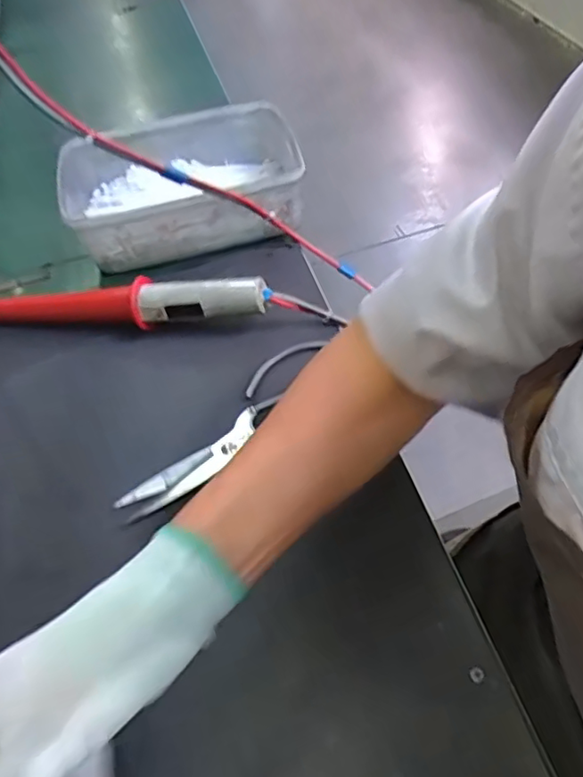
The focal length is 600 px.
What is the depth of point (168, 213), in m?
0.554
